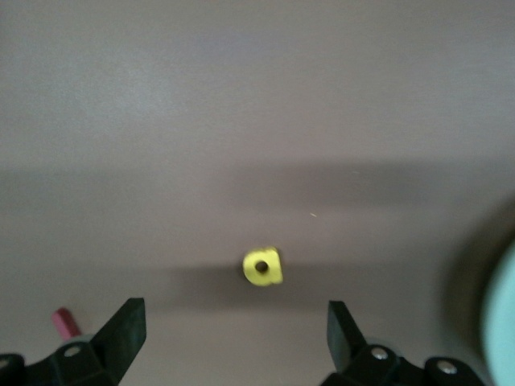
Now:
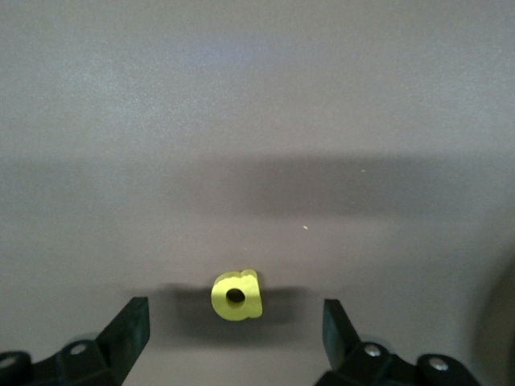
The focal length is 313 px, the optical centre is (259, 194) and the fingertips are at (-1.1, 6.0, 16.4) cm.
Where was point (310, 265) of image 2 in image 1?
[318, 243]
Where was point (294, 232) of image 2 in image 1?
[306, 218]
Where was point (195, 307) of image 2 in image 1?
[230, 275]
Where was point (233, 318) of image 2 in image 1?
[260, 284]
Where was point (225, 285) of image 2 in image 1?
[253, 257]
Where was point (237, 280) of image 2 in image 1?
[262, 254]
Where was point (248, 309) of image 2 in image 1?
[272, 277]
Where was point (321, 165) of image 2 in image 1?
[324, 168]
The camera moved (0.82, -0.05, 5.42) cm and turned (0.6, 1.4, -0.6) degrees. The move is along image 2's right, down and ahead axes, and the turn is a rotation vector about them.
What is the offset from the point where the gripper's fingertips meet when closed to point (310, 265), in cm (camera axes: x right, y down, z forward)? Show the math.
In image 1: (318, 243)
Lens distortion: small
Without the rotation = (318, 243) rotated by (-0.6, -1.4, 0.6) degrees = (310, 247)
Shift in y = 247 − 265 = -18 px
Pixels from centre = 247 − 194 = 53 px
Depth = (focal length × move down − pixels from centre × move ahead) ÷ shift = (313 × (-0.05) − 53 × 5.42) ÷ (-18) = (-15.65 − 287.26) ÷ (-18) = -302.91 ÷ (-18) = 16.8 cm
Right of the camera = (x − centre x) × depth ÷ focal length = (310 − 259) × 16.8 ÷ 313 = 2.7 cm
Down from the camera = (y − centre y) × depth ÷ focal length = (265 − 194) × 16.8 ÷ 313 = 3.8 cm
From the fingertips = (right, down, depth) − fingertips = (2.7, 3.8, 16.8) − (-1.1, 6.0, 16.4) = (3.8, -2.2, 0.4) cm
Would closing now pinch that exact spot? no
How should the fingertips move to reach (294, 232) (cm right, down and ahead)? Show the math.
In image 1: (306, 218)
Lens distortion: small
Without the rotation = (306, 218) rotated by (-0.6, -1.4, 0.6) degrees = (298, 222)
Shift in y = 222 − 232 = -10 px
Pixels from centre = 222 − 194 = 28 px
Depth = (focal length × move down − pixels from centre × move ahead) ÷ shift = (313 × (-0.05) − 28 × 5.42) ÷ (-10) = (-15.65 − 151.76) ÷ (-10) = -167.41 ÷ (-10) = 16.7 cm
Right of the camera = (x − centre x) × depth ÷ focal length = (294 − 259) × 16.7 ÷ 313 = 1.9 cm
Down from the camera = (y − centre y) × depth ÷ focal length = (232 − 194) × 16.7 ÷ 313 = 2.0 cm
From the fingertips = (right, down, depth) − fingertips = (1.9, 2.0, 16.7) − (-1.1, 6.0, 16.4) = (3.0, -4.0, 0.3) cm
Would closing now pinch that exact spot? no
